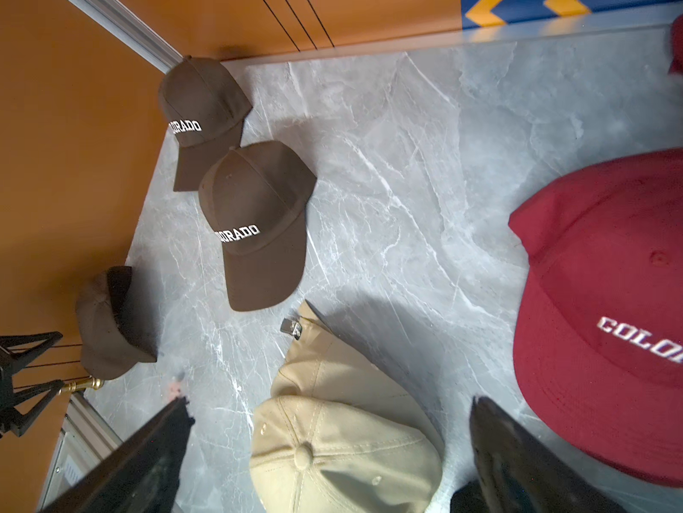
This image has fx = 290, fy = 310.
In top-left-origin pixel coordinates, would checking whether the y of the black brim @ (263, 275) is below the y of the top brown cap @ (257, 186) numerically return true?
no
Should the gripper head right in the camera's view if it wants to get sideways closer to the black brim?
no
